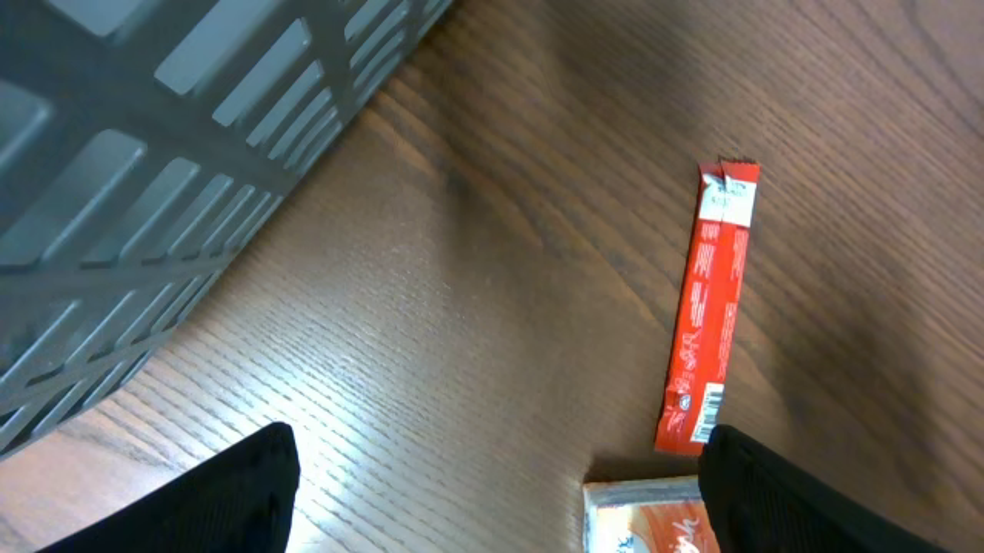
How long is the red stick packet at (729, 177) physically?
The object referred to as the red stick packet at (729, 177) is roughly 0.156 m long.
